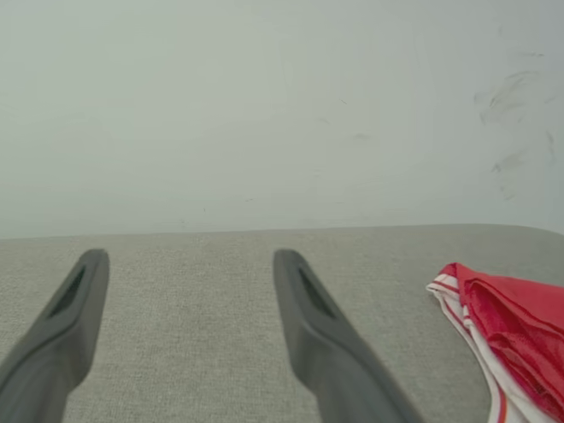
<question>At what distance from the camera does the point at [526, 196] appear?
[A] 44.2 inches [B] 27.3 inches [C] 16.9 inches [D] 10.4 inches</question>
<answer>[B] 27.3 inches</answer>
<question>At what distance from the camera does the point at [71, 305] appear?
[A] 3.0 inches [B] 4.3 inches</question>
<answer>[A] 3.0 inches</answer>
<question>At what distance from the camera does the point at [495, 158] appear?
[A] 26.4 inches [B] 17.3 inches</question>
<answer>[A] 26.4 inches</answer>
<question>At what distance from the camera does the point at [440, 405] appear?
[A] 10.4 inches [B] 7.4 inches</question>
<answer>[A] 10.4 inches</answer>
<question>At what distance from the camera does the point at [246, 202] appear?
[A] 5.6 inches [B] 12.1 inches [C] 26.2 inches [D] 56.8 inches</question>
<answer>[C] 26.2 inches</answer>
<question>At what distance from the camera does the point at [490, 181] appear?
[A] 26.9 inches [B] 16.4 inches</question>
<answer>[A] 26.9 inches</answer>
